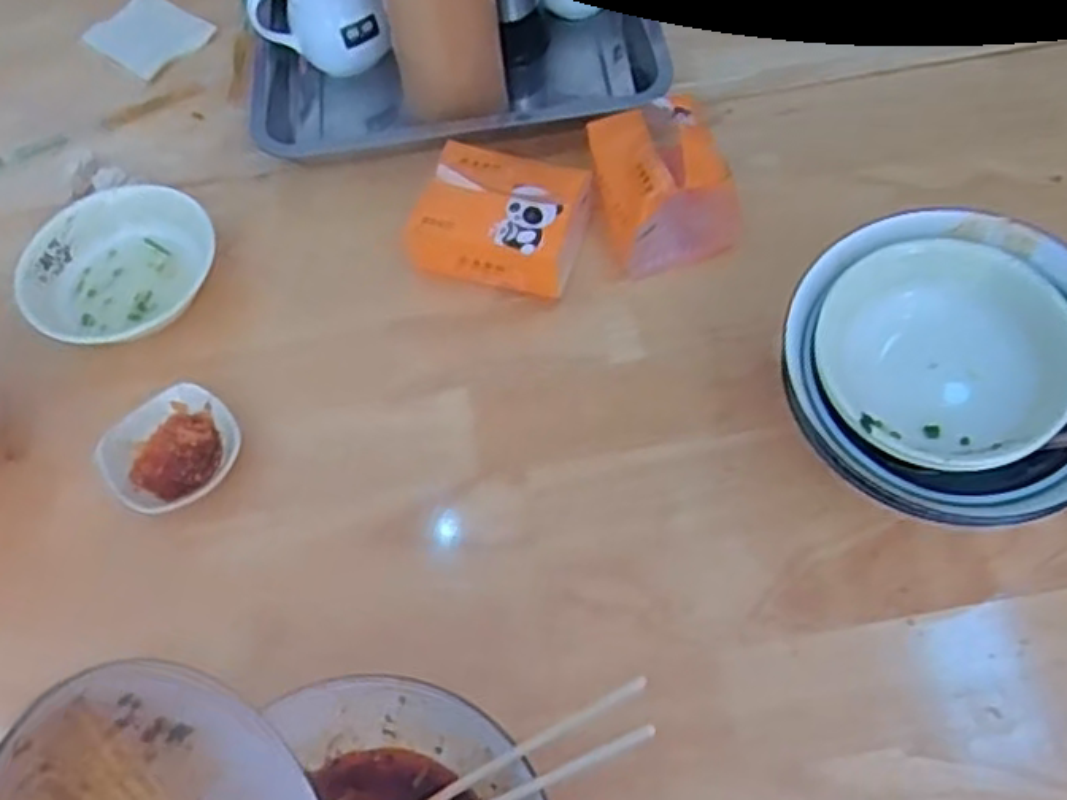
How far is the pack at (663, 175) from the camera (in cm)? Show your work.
Endpoints: (644, 107), (689, 263)
Physical size ≈ 12.6 cm
Size in pixels = sqrt((689 - 644)^2 + (263 - 107)^2) = 162 px
Focal length ≈ 970 px
Depth = focal length * physical size / size in pixels = 970 * 12.6 / 162 = 75.4 cm
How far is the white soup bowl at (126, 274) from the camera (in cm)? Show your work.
Endpoints: (16, 263), (213, 263)
Physical size ≈ 15.5 cm
Size in pixels = 213 - 16 = 197 px
Depth = focal length * physical size / size in pixels = 970 * 15.5 / 197 = 76.3 cm
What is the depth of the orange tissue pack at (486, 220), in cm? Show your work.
Endpoints: (416, 202), (582, 238)
Physical size ≈ 13.0 cm
Size in pixels = sqrt((582 - 416)^2 + (238 - 202)^2) = 170 px
Depth = focal length * physical size / size in pixels = 970 * 13.0 / 170 = 74.2 cm
